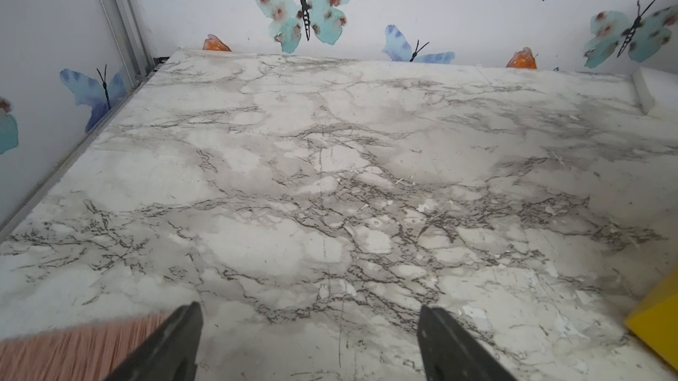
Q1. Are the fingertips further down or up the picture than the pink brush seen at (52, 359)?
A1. Up.

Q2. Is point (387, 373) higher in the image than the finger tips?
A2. No.

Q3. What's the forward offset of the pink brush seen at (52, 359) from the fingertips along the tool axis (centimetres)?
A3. 3.4 cm.

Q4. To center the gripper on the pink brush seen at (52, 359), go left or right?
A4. Left.

